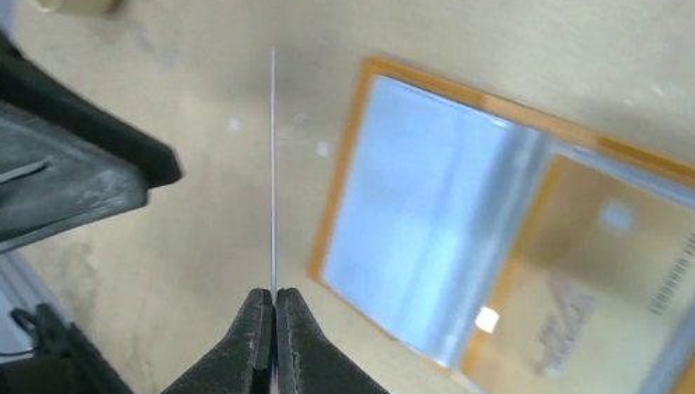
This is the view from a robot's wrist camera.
Which lies at a shorter distance from the camera: the spot at x=108, y=361 or the spot at x=417, y=292?
A) the spot at x=417, y=292
B) the spot at x=108, y=361
Answer: A
depth of the tan card at x=599, y=270
A) 2 centimeters
B) 9 centimeters
C) 4 centimeters
D) 20 centimeters
Answer: D
In this image, which is closer: the spot at x=7, y=375 or the dark card at x=274, y=172?
A) the spot at x=7, y=375
B) the dark card at x=274, y=172
Answer: B
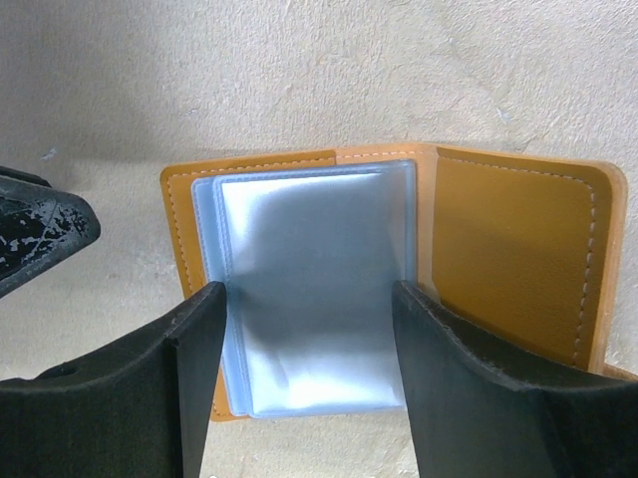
Which lies at a shorter distance from the camera: the card holder at x=520, y=250 or the spot at x=475, y=403?
A) the card holder at x=520, y=250
B) the spot at x=475, y=403
Answer: B
depth of the spot at x=480, y=346
A) 14 centimeters
B) 9 centimeters
Answer: B
In this image, which is closer: the spot at x=260, y=459 or the spot at x=133, y=220?
A) the spot at x=260, y=459
B) the spot at x=133, y=220
Answer: B
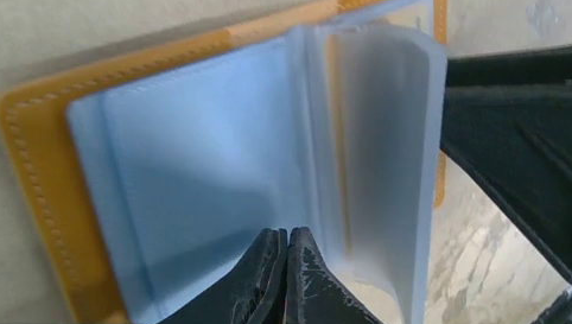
Which lies at a shorter distance from the camera: the spot at x=351, y=96 or the card holder at x=49, y=183?
A) the card holder at x=49, y=183
B) the spot at x=351, y=96
Answer: A
depth of the spot at x=133, y=1
A) 7 centimeters
B) 12 centimeters
Answer: B
In this image, which is closer: the spot at x=474, y=234 or the spot at x=18, y=72?
A) the spot at x=18, y=72
B) the spot at x=474, y=234
Answer: A
